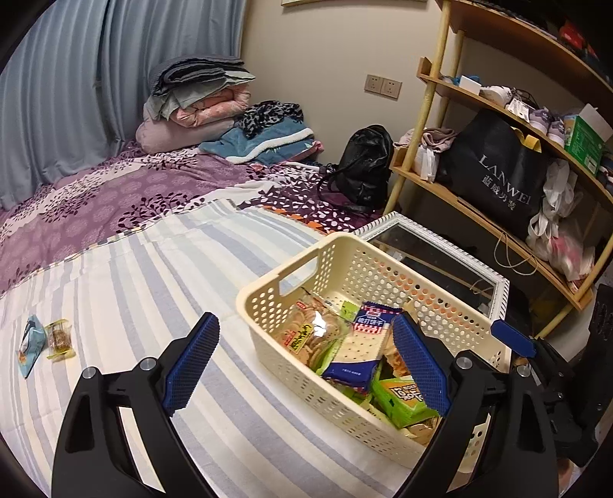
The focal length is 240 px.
<question>Can you tell me which is farther away, the cream perforated basket @ (364, 268) or the blue cracker pack @ (364, 340)?
1. the blue cracker pack 2. the cream perforated basket</question>
<answer>2</answer>
<question>Can you tell me which is farther away, the green pack @ (402, 398) or the bamboo shelf @ (479, 214)?
1. the green pack 2. the bamboo shelf</question>
<answer>2</answer>
<question>Can you tell me which is farther away, the point at (461, 359) or the point at (193, 183)?
1. the point at (193, 183) 2. the point at (461, 359)</question>
<answer>1</answer>
<question>Can you tell me which is farther away, the black backpack @ (367, 169) or the point at (320, 336)?
1. the black backpack @ (367, 169) 2. the point at (320, 336)</question>
<answer>1</answer>
<question>Can you tell me which is farther away, the point at (434, 282) or the point at (338, 279)?
1. the point at (338, 279) 2. the point at (434, 282)</question>
<answer>2</answer>
<question>Can you tell me which is farther away, the point at (419, 107) or the point at (138, 350)?
1. the point at (419, 107) 2. the point at (138, 350)</question>
<answer>1</answer>
